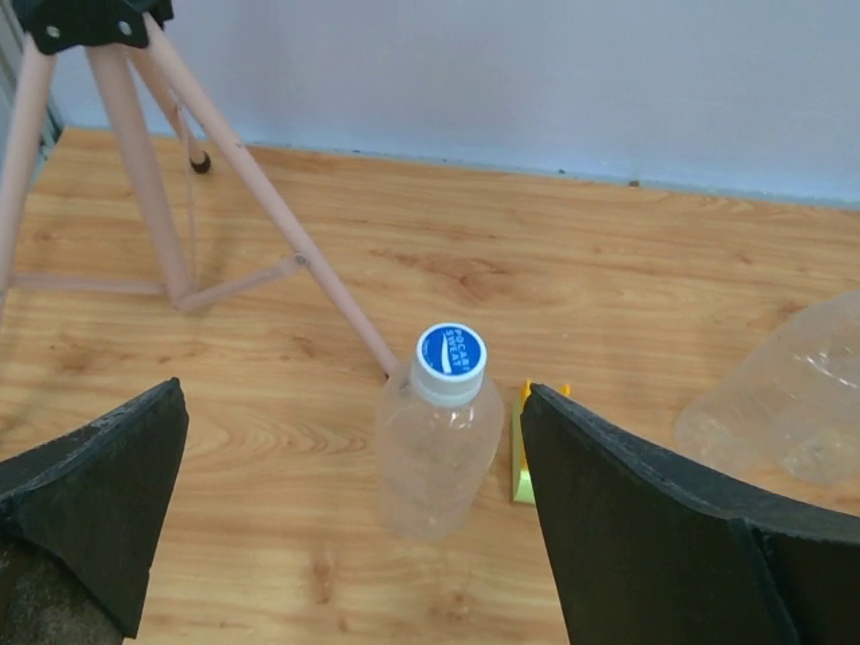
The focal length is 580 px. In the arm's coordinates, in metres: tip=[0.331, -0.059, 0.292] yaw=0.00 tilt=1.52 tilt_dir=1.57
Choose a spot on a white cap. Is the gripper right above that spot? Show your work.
White cap: pixel (450, 362)
Spot straight below the gripper: (332, 608)
Gap right in the picture ≈ 0.042 m
Gap up in the picture ≈ 0.055 m
Picture right, in the arm's axes = (cos(yaw), sin(yaw)) = (cos(0.00), sin(0.00)) = (1.000, 0.000)
Picture up, in the arm's axes = (-sin(yaw), cos(yaw)) = (0.000, 1.000)
Move = gap right × picture right + gap up × picture up = 0.042 × (1.000, 0.000) + 0.055 × (0.000, 1.000) = (0.042, 0.055) m
Goal = tip + move = (0.331, -0.059) + (0.042, 0.055) = (0.373, -0.004) m
Length of the move = √(0.042² + 0.055²) = 0.069 m
Lined up (within 0.02 m)? 0.069 ≥ 0.02, so no
